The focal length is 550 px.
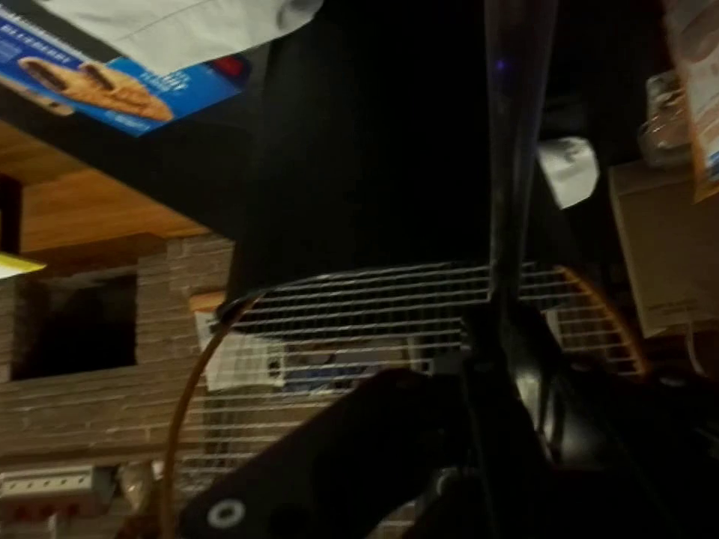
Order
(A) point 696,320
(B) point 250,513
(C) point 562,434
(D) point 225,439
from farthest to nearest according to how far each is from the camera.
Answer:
(D) point 225,439 > (A) point 696,320 > (C) point 562,434 > (B) point 250,513

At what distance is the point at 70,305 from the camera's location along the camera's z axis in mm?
3431

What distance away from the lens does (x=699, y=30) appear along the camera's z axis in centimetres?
45.0

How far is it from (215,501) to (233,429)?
3.075m

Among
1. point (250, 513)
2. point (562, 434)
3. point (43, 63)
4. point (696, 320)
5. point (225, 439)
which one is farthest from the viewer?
point (225, 439)

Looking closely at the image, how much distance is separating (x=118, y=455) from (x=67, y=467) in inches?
13.93

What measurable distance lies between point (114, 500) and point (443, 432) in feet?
11.735

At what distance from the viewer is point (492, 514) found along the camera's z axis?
7.4 centimetres

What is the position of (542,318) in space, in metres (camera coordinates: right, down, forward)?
(0.052, 0.014, 0.153)

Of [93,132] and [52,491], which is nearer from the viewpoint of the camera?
[93,132]

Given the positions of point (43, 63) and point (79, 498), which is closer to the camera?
point (43, 63)

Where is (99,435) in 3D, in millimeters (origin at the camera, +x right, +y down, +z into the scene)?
(-1442, 929, 3199)

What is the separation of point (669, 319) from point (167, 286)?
2.813m

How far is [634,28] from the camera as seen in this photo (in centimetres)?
51.3

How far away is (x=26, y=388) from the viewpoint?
11.077 feet

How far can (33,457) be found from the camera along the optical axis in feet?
10.883

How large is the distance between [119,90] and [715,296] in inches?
27.92

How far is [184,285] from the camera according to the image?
120.14 inches

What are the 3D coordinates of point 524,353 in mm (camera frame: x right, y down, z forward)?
(44, 22, 143)

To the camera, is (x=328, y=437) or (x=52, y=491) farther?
(x=52, y=491)

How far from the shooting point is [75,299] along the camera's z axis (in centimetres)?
342.4

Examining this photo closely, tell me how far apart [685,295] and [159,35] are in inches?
25.57

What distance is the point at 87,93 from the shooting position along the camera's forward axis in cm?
52.6
